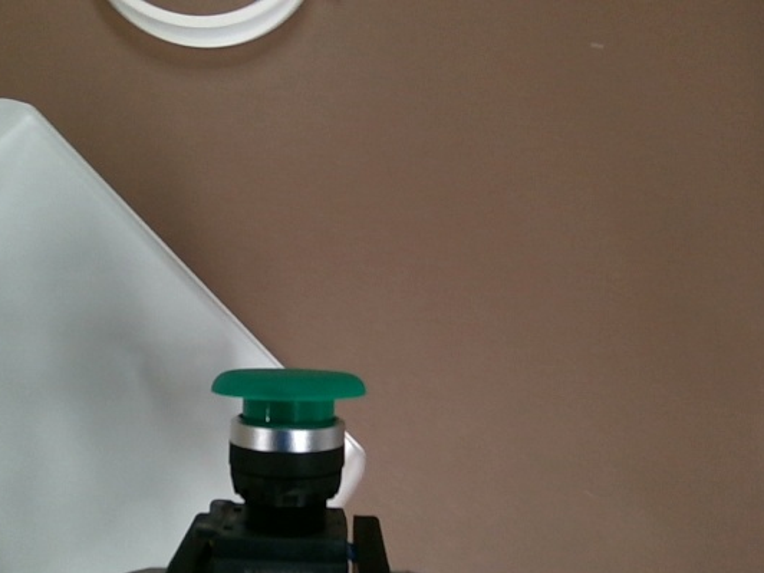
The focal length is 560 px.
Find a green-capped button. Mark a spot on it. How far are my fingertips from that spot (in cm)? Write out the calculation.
Where the fingertips would meet: pixel (290, 549), depth ≈ 16.4 cm
Green-capped button: pixel (296, 398), depth ≈ 12.9 cm
Forward = object depth - fingertip depth = 12.9 - 16.4 = -3.5 cm
Right of the fingertips ≈ 0.4 cm
Down from the fingertips ≈ -4.8 cm
Total distance = √(forward² + right² + down²) = √((-3.5)² + 0.4² + (-4.8)²) = 6.0 cm
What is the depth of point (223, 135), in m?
0.37
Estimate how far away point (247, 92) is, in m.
0.38
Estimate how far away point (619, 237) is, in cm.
39.9
